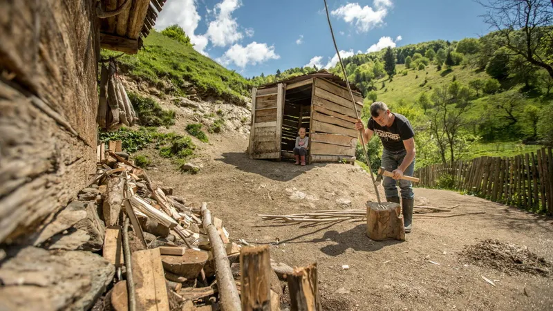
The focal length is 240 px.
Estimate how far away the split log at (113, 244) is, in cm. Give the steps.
Endpoints: (113, 227), (116, 267)
Real size ≈ 32.2 cm
Size in pixels = √((116 − 113)² + (267 − 227)²) = 40 px
Distance = focal length × real size ÷ size in pixels = 240 × 32.2 ÷ 40 = 193.2 cm
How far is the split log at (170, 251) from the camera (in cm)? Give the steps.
Endpoints: (159, 250), (185, 251)
Real size ≈ 25.6 cm
Size in pixels = √((185 − 159)² + (251 − 250)²) = 26 px
Distance = focal length × real size ÷ size in pixels = 240 × 25.6 ÷ 26 = 236.3 cm
